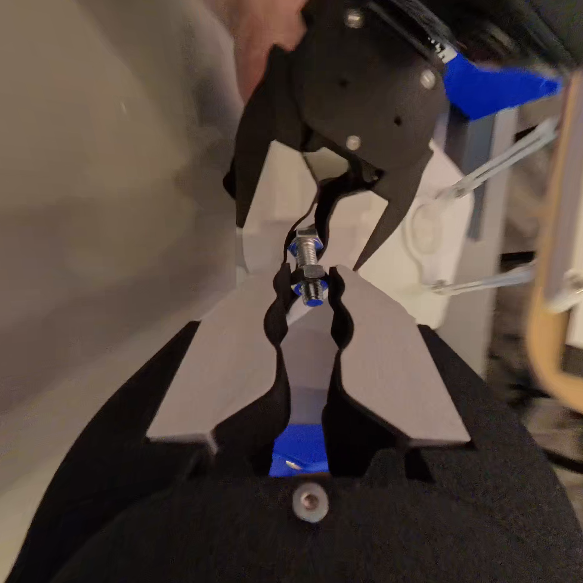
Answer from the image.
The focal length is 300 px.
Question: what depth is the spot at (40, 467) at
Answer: I'd say 0.193 metres.

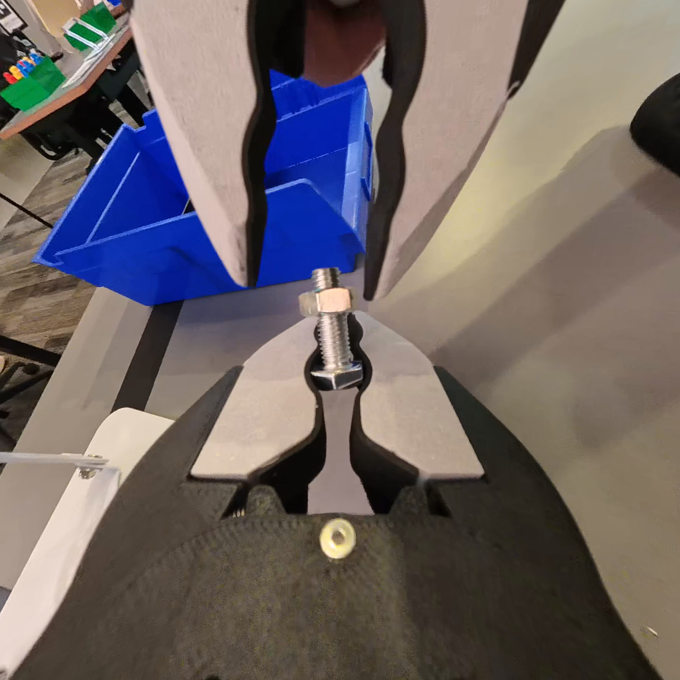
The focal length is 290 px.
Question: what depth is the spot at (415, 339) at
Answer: I'd say 0.211 metres.

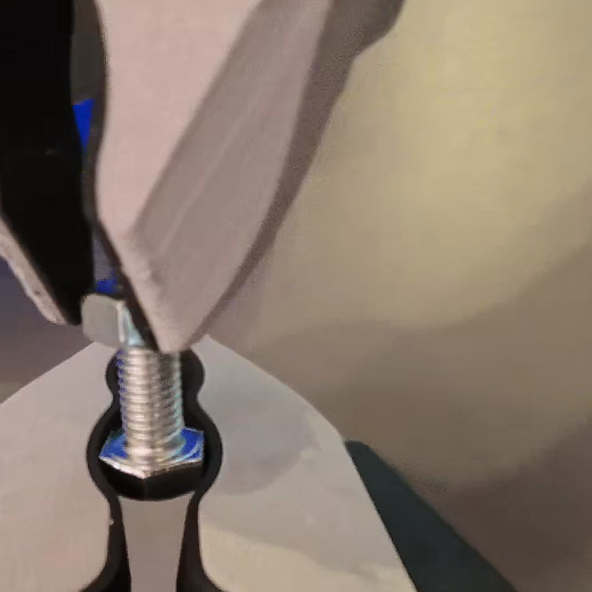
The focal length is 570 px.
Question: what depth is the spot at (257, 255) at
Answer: I'd say 0.069 metres.

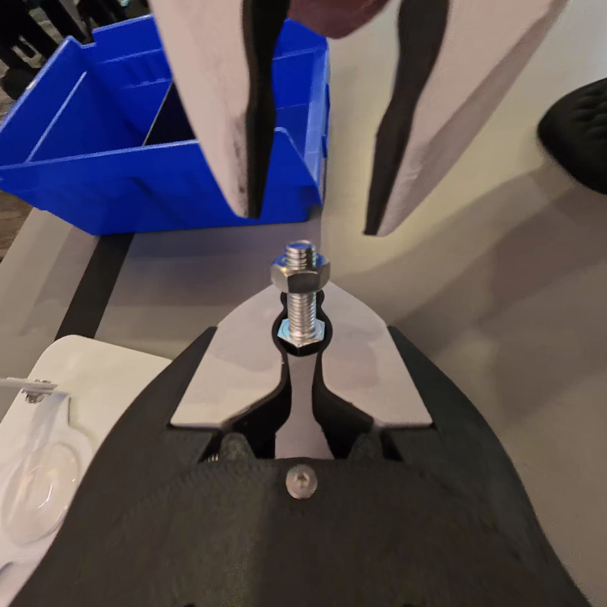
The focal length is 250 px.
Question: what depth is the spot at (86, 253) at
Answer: I'd say 0.299 metres.

